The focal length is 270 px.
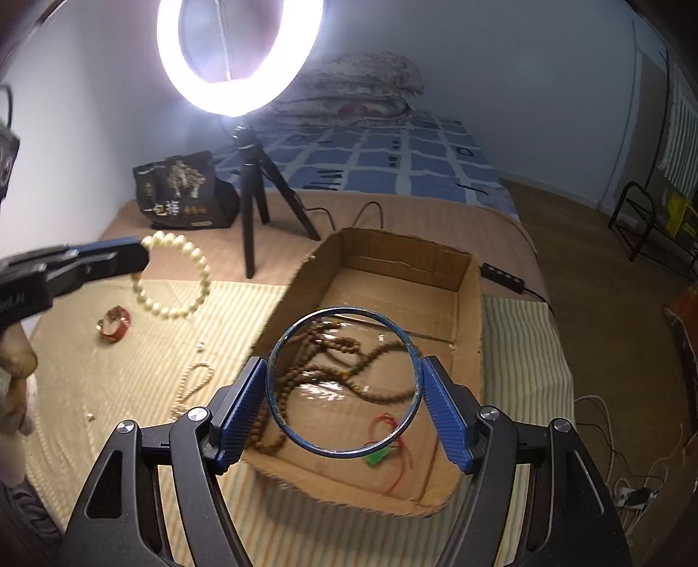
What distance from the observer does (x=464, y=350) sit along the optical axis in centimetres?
23.1

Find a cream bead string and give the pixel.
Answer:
(191, 384)

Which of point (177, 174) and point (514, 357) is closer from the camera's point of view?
point (514, 357)

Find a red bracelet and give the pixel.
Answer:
[116,323]

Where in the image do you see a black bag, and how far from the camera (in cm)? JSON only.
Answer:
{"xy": [179, 192], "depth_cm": 40.8}

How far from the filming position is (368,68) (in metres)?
0.70

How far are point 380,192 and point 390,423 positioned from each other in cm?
44.2

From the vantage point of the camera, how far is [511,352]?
24.9 cm

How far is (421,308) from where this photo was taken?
296 mm

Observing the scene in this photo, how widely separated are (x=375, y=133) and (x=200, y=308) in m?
0.84

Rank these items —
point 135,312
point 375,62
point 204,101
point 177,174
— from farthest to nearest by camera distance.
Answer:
1. point 375,62
2. point 177,174
3. point 135,312
4. point 204,101

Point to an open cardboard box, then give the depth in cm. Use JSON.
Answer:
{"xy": [467, 279], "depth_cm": 27.9}

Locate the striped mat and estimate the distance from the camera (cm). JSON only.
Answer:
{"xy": [131, 371], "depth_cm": 25.3}

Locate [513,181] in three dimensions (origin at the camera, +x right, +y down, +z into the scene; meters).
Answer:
(1.021, -0.654, 1.280)

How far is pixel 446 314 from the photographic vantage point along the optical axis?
287 millimetres

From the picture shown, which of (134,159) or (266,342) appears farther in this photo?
(134,159)

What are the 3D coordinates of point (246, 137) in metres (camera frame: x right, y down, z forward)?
(-0.120, -0.187, 0.276)

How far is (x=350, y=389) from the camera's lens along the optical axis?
0.777 ft

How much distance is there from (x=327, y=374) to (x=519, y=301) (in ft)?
0.85

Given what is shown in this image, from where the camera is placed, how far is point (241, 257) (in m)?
0.39

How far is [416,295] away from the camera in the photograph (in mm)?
310

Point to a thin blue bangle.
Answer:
(345, 310)

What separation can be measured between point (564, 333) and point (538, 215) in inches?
28.44
